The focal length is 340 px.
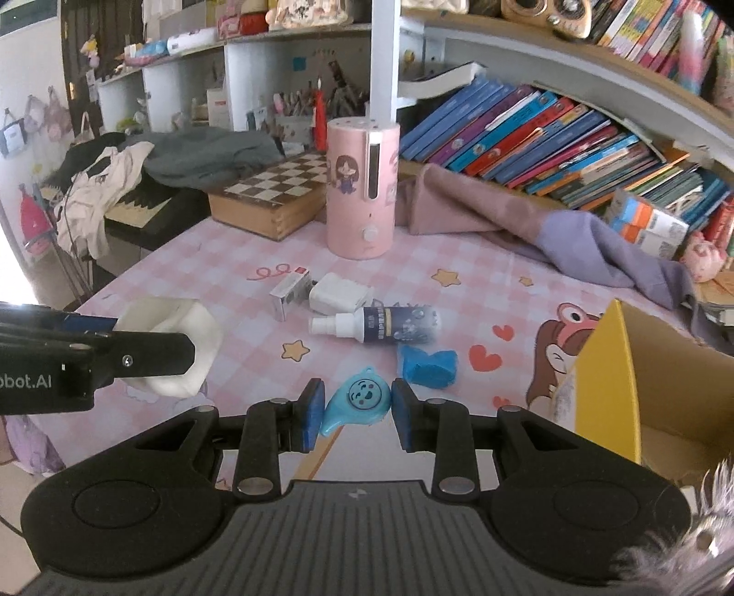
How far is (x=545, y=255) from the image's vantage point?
0.429 meters

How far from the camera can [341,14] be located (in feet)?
1.343

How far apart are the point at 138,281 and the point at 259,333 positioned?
0.679 ft

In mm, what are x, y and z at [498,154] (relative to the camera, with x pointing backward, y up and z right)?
(-512, 260, 246)

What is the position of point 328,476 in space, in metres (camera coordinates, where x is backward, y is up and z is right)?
(-0.221, -0.121, -0.019)

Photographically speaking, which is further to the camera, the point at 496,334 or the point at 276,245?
the point at 276,245

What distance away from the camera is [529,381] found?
0.285 metres

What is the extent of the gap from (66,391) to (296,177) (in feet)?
1.624

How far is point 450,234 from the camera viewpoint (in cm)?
47.3

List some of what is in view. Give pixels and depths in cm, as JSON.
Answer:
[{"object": "cartoon girl", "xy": [346, 177], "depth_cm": 35.3}, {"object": "dark label", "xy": [381, 323], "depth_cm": 29.8}, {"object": "pink checked tablecloth", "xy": [152, 257], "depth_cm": 42.4}]

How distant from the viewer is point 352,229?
1.288 ft

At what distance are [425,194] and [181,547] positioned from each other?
488 millimetres

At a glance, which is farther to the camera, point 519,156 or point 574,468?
point 519,156

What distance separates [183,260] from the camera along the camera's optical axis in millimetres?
417

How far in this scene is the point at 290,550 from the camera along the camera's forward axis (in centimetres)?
4.0

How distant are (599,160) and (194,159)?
71.0cm

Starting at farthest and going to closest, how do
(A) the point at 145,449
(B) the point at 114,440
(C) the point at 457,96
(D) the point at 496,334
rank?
(C) the point at 457,96 → (D) the point at 496,334 → (B) the point at 114,440 → (A) the point at 145,449

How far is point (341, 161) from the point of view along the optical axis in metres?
0.345
